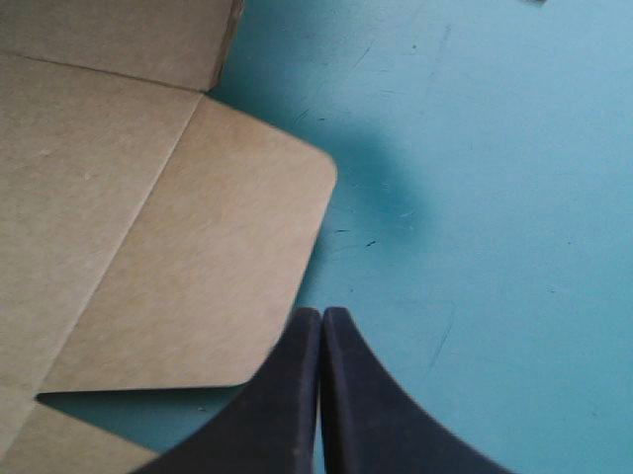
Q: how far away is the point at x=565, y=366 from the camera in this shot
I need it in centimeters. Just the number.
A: 25.0
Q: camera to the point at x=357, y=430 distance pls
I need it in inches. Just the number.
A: 2.8
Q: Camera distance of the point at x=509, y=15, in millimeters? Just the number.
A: 409
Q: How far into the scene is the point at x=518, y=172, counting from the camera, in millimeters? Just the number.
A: 318
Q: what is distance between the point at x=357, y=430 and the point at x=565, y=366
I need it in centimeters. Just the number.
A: 22.2
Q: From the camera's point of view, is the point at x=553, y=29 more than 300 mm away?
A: yep
